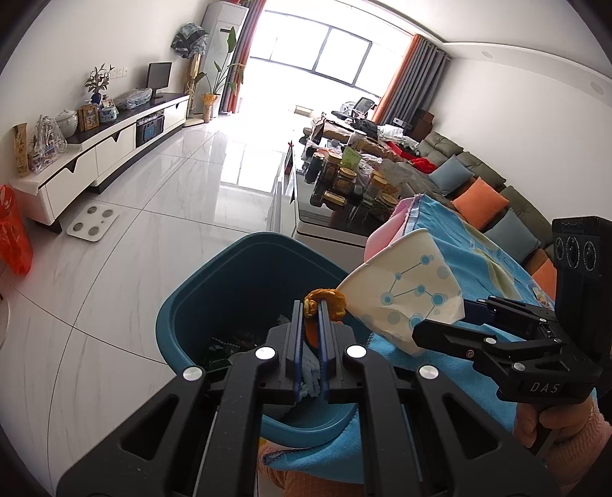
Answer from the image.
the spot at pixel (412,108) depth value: 9.9 feet.
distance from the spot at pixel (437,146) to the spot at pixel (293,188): 7.4 feet.
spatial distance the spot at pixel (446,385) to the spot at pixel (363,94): 16.8 feet.
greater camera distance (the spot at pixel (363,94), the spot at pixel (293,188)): The spot at pixel (363,94).
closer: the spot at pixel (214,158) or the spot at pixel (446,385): The spot at pixel (446,385).
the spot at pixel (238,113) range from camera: 10.7 feet.
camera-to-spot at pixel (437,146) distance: 7.9 feet.
